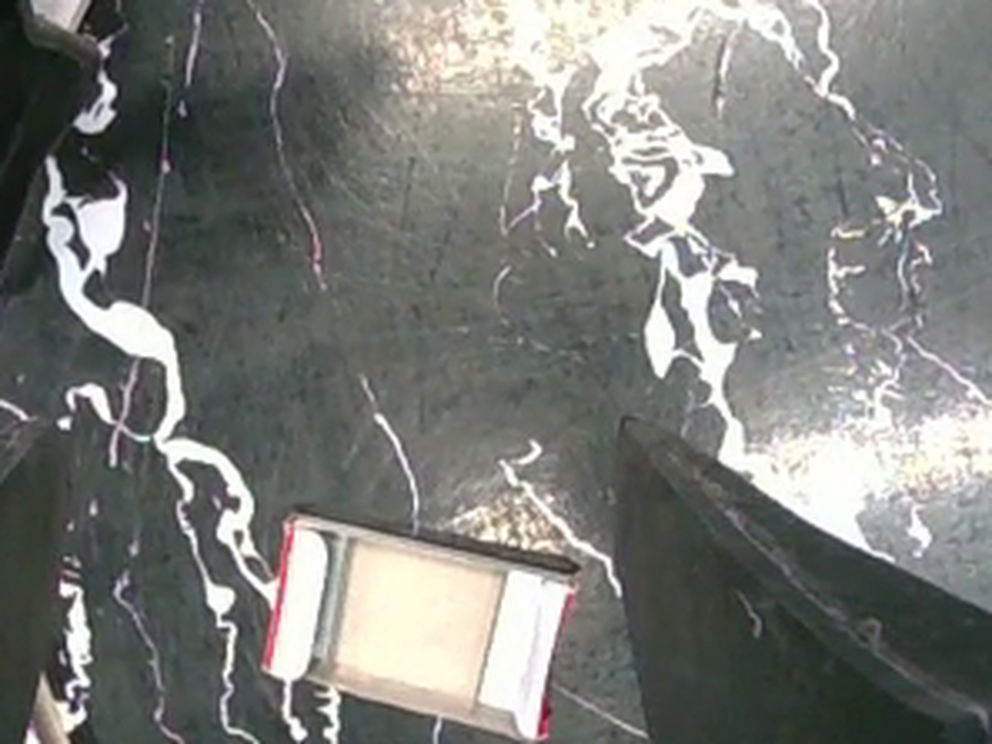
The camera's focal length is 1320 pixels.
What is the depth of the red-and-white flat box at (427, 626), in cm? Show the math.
Real span ≈ 6.7 cm
Edges: (275, 596), (553, 652)
Span in pixels = √((553 − 275)² + (652 − 596)²) = 284 px
Depth = focal length × real span ÷ span in pixels = 1320 × 6.7 ÷ 284 = 31.1 cm
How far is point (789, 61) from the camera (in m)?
0.291
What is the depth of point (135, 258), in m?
0.326
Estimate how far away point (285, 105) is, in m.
0.315
